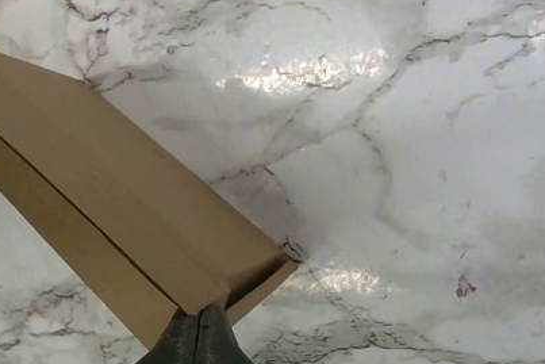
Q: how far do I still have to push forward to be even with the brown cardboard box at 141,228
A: 2.5 centimetres.
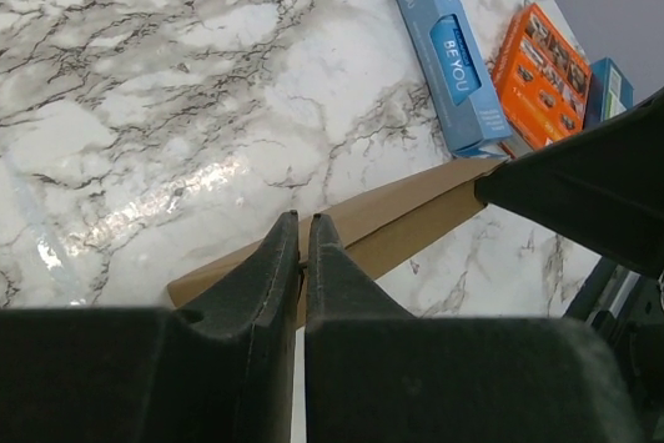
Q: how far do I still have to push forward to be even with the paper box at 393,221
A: 2.4 centimetres.
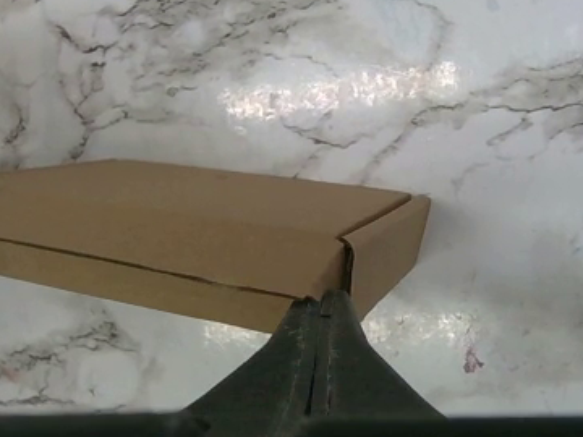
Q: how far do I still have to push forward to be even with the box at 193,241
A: 2.1 centimetres.
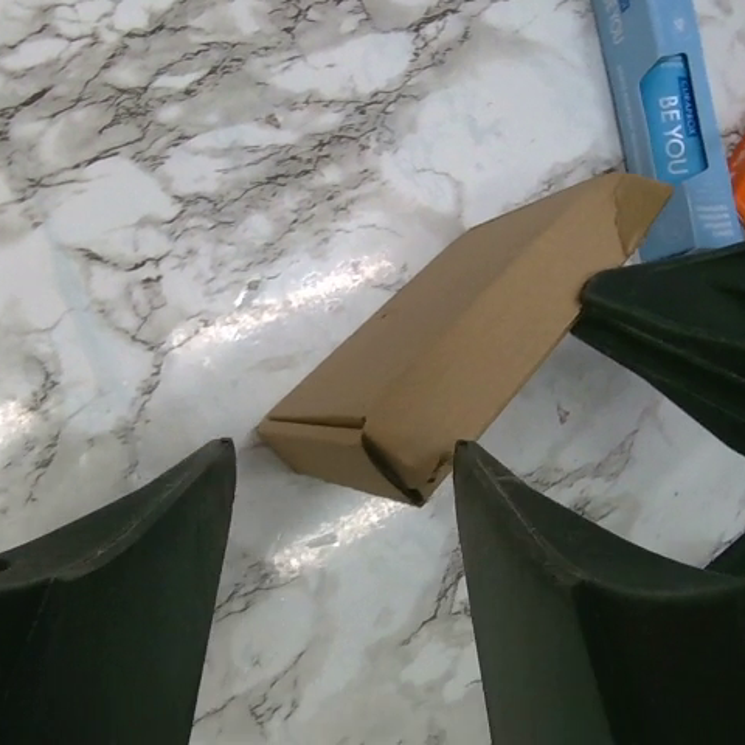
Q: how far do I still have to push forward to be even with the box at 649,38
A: 24.6 centimetres.
